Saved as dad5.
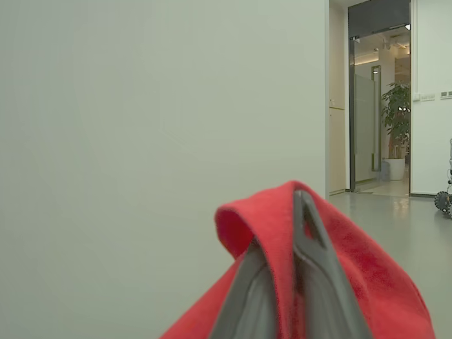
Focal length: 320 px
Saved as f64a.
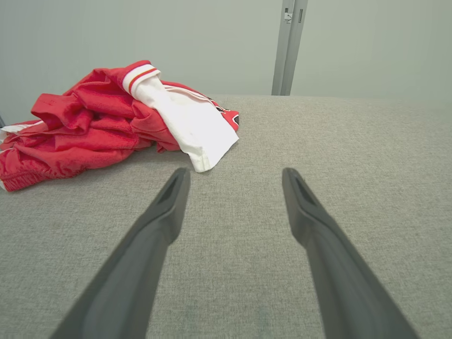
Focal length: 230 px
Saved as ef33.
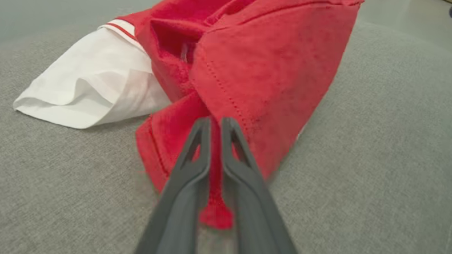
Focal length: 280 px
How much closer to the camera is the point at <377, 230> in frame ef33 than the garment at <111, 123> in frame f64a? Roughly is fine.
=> 2in
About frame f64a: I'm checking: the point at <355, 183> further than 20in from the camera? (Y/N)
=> N
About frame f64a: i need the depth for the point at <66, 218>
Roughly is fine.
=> 8in
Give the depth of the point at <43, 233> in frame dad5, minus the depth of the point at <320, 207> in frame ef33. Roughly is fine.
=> 15in
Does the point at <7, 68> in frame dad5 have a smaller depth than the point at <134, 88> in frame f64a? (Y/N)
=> N
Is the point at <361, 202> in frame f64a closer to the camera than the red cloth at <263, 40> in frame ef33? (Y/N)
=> N
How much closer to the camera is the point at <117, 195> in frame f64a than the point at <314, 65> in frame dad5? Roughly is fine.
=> 31in
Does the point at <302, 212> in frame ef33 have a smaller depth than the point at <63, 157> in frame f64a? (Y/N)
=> Y
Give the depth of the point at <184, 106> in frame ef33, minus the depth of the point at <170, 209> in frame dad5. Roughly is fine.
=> -22in
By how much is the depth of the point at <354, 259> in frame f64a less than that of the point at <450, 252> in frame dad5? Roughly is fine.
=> 70in
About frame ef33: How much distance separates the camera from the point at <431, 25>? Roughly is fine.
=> 59in
